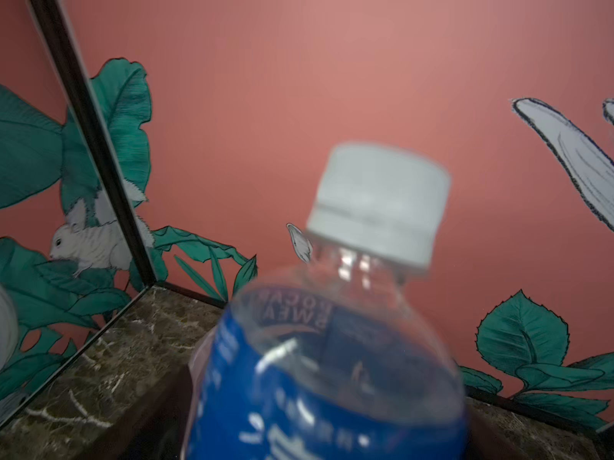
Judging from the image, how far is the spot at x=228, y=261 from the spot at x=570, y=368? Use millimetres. 768
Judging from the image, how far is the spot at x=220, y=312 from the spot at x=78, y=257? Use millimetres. 362
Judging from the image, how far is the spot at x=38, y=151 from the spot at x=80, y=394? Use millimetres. 477
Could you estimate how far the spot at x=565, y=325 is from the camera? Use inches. 19.1
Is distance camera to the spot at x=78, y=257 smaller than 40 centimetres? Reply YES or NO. NO
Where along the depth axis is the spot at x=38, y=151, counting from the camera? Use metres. 0.498
